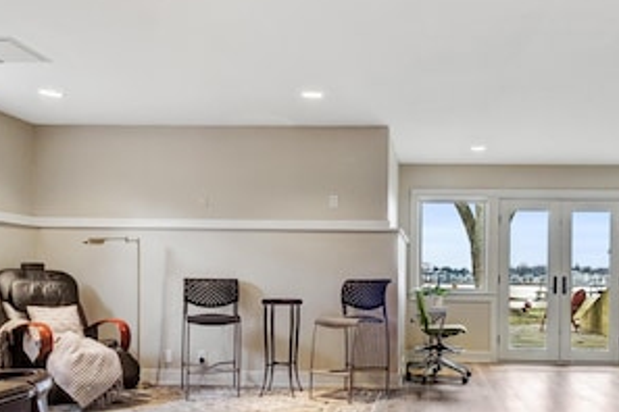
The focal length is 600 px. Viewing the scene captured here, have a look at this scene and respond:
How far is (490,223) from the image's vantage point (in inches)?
278

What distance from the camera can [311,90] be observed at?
4697 millimetres

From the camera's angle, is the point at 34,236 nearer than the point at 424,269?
Yes

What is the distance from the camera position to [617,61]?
146 inches

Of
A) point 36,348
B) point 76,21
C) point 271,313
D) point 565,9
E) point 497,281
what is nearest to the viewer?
point 565,9

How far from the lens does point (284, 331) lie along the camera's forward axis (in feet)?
18.0

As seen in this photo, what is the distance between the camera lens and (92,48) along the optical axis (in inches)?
164

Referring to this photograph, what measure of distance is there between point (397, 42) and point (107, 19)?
1611 millimetres

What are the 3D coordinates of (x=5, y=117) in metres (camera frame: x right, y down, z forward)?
(-2.56, -0.70, 5.84)

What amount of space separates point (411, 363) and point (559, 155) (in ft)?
9.38

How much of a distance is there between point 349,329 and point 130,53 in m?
2.71

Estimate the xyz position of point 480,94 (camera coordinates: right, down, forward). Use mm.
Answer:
(1312, -828, 4527)

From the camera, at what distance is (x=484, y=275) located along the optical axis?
23.1 ft

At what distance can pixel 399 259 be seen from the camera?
555 centimetres

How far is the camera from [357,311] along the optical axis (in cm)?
546

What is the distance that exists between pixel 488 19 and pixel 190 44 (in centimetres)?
180

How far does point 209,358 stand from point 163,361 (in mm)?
429

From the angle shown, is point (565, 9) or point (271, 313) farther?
point (271, 313)

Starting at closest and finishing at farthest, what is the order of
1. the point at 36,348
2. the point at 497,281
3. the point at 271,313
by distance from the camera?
the point at 36,348, the point at 271,313, the point at 497,281

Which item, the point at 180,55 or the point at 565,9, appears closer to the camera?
the point at 565,9

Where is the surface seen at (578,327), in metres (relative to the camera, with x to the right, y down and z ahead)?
(3.31, 1.48, 6.78)

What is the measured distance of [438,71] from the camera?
411 centimetres

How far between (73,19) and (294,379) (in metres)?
3.23
